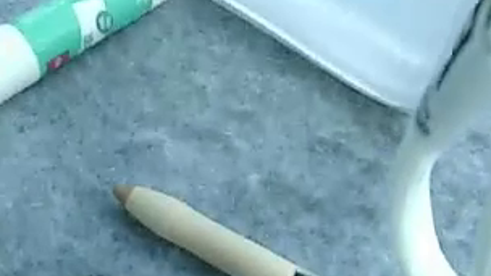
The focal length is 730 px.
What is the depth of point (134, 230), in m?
0.201
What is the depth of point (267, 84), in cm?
23.6
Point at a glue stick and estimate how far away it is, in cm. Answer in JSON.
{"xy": [7, 60], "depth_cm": 21.5}
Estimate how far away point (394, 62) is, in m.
0.246
